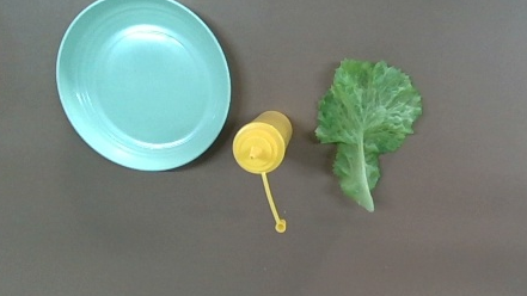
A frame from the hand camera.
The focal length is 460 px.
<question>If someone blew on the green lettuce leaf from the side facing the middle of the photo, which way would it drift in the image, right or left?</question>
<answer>right</answer>
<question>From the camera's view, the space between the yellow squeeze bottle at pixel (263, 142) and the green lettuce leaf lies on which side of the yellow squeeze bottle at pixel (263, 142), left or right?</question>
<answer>right</answer>
